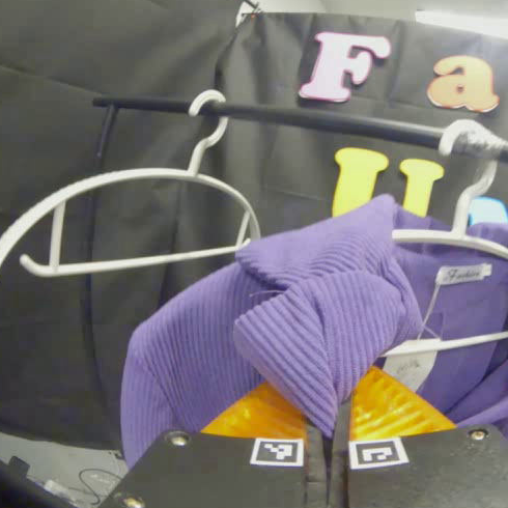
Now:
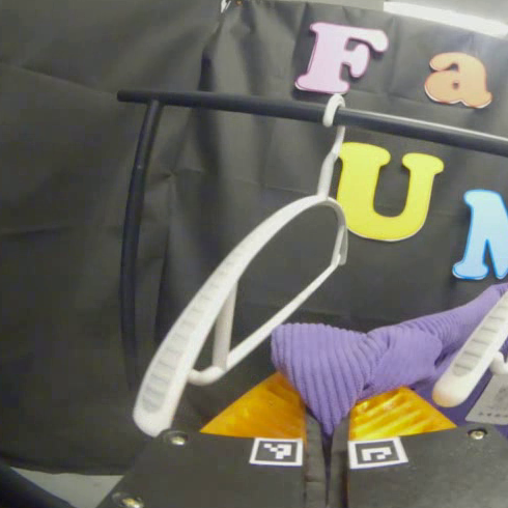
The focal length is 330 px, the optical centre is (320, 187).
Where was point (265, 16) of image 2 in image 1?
[275, 27]
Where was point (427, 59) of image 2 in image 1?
[431, 64]
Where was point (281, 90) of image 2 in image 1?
[287, 99]
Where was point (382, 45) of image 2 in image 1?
[384, 51]
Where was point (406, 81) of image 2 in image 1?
[409, 86]
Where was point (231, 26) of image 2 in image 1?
[244, 38]
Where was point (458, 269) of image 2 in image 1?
hidden
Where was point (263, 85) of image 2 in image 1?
[270, 94]
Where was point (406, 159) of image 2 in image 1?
[404, 165]
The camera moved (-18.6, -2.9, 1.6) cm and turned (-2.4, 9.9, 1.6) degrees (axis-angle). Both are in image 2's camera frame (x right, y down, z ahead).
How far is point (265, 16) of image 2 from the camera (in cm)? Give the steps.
In image 1: (275, 27)
Lens distortion: too large to triangulate
Depth by eye ≈ 107.5 cm
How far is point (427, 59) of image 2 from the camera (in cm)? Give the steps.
In image 1: (431, 64)
Lens distortion: too large to triangulate
Depth by eye ≈ 105.8 cm
